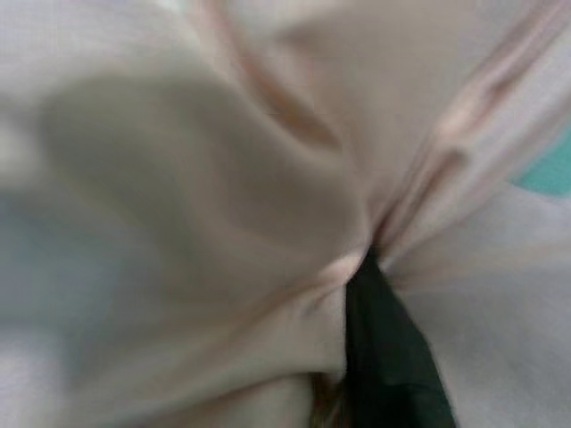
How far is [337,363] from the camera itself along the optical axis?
69 mm

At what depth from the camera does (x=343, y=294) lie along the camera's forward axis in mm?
71

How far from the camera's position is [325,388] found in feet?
0.23

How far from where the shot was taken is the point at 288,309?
7.1 centimetres

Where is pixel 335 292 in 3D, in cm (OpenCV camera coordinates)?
(0.9, 1.6, 7.2)

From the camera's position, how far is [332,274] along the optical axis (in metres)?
0.07

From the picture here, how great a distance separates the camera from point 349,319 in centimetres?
6.9

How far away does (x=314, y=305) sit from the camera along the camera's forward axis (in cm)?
7.2

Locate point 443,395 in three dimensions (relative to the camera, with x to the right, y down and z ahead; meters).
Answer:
(0.026, 0.031, 0.062)

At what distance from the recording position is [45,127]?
0.328 ft

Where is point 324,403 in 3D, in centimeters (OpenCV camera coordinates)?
(0.7, 3.7, 6.9)

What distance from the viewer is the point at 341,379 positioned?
0.07 m
